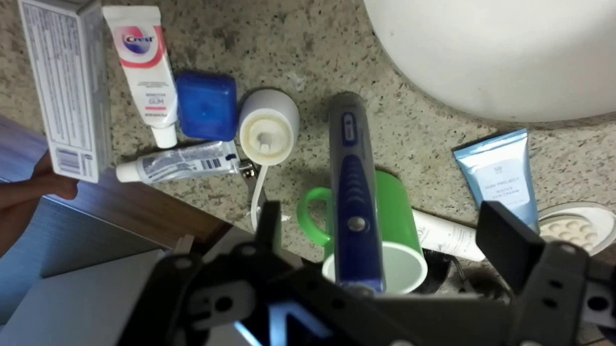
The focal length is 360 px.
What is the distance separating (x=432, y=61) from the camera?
262 mm

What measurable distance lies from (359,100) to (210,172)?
0.14 meters

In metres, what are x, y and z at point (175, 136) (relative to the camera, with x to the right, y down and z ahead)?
(-0.105, -0.029, 0.289)

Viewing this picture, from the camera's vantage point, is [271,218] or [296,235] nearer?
[271,218]

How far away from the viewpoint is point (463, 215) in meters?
0.36

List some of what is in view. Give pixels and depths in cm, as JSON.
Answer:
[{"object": "electric toothbrush", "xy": [356, 192], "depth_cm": 19.9}, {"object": "green cup", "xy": [398, 209], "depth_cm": 28.3}]

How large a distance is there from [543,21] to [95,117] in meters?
0.32

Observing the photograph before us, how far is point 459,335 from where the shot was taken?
0.274 ft

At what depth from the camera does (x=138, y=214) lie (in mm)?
1824

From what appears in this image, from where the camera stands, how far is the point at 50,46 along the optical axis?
22.3 cm

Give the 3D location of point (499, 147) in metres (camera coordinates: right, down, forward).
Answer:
(0.153, -0.021, 0.291)

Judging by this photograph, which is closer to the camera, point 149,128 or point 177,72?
point 177,72

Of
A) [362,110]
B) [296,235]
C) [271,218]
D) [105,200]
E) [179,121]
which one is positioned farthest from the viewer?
[105,200]

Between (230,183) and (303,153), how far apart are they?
0.259 feet

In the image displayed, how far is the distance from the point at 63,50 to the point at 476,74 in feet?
0.91

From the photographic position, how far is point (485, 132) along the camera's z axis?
291 millimetres

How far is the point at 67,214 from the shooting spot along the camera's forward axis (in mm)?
1846

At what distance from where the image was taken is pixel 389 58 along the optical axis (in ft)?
0.83
